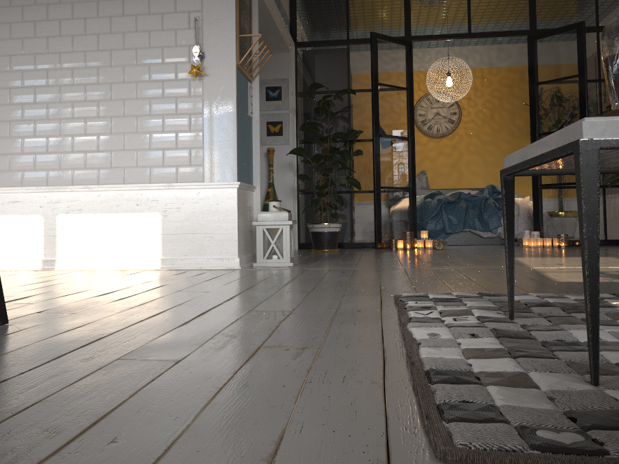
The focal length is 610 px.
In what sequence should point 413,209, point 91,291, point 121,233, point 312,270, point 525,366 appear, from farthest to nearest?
point 413,209
point 121,233
point 312,270
point 91,291
point 525,366

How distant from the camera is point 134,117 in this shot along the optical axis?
4204 millimetres

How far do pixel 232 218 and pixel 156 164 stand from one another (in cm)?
65

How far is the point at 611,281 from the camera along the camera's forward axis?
306 centimetres

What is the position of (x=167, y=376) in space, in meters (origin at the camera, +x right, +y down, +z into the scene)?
(-0.30, 0.30, 1.30)

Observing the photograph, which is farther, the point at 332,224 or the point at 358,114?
the point at 358,114

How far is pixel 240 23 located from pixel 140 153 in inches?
45.8

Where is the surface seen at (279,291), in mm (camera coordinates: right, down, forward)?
(-140, 272, 2823)

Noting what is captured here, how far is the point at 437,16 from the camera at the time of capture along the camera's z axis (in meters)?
6.71

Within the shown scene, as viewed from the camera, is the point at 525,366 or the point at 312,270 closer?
the point at 525,366

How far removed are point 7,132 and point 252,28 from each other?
196cm

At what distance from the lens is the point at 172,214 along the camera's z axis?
4211mm

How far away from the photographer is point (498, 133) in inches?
364

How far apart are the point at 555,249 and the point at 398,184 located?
1.70m

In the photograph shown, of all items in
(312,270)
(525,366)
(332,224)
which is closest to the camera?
(525,366)

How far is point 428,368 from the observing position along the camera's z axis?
126cm

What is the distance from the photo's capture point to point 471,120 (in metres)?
9.28

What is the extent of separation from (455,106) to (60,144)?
6534 mm

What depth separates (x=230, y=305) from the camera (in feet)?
7.89

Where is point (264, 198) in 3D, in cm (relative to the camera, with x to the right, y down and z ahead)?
(-50, -38, 681)

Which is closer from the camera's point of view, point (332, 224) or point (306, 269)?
point (306, 269)

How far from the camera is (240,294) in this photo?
8.98ft

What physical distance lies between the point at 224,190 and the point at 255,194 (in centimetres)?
57
